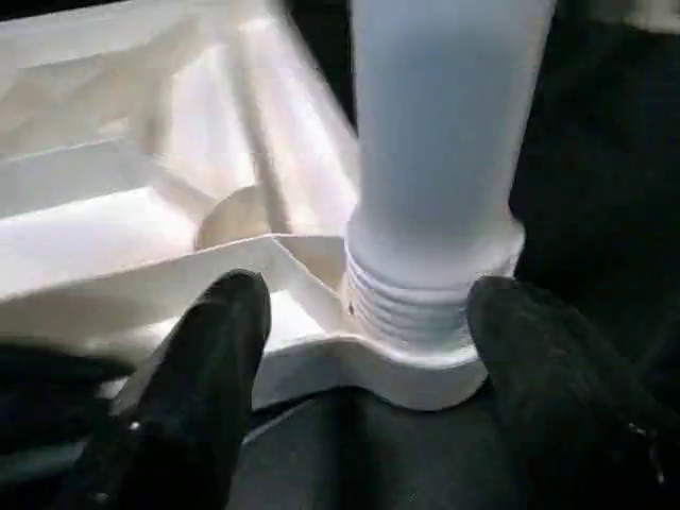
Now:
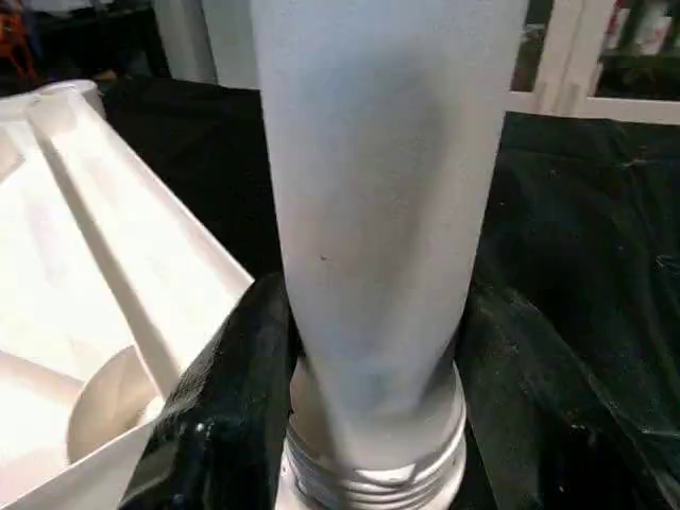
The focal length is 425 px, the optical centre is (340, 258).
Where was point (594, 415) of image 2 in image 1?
on the gripper
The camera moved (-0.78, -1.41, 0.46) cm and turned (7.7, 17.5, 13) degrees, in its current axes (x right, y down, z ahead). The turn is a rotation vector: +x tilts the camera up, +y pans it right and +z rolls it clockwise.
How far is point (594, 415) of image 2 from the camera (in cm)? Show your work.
Same point in image 1: it moves with the camera, so can't triangulate
Depth ≈ 5.3 cm
